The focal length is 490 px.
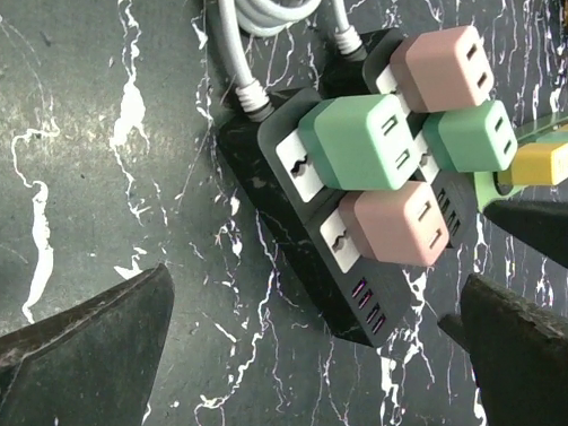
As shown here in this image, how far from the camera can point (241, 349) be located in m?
0.263

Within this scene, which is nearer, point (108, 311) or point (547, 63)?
point (108, 311)

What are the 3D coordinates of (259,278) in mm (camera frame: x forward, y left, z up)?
(268, 13, -36)

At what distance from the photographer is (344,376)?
12.56 inches

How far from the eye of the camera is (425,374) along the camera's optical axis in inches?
15.01

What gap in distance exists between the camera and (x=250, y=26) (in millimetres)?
247

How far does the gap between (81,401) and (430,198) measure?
0.184 metres

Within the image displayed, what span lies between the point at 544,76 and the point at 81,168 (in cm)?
48.1

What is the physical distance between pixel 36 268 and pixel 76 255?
0.050ft

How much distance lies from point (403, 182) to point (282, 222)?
0.067 metres

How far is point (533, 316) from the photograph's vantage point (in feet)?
0.325

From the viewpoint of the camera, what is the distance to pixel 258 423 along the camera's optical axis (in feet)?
0.895

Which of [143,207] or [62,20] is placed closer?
[62,20]

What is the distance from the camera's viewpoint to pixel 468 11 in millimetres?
391

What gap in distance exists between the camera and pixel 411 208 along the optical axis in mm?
227

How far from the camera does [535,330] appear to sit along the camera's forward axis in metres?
0.092

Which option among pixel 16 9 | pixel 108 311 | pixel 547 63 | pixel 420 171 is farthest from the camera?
pixel 547 63

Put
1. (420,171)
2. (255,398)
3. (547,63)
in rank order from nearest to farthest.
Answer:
(255,398)
(420,171)
(547,63)

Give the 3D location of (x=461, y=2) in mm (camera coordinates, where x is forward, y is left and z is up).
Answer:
(383, -143, 169)

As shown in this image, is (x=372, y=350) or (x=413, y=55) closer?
(x=413, y=55)

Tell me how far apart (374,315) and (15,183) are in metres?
0.196

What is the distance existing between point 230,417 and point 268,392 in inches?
1.02

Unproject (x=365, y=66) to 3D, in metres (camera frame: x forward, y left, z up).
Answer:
(0.269, -0.046, 0.081)
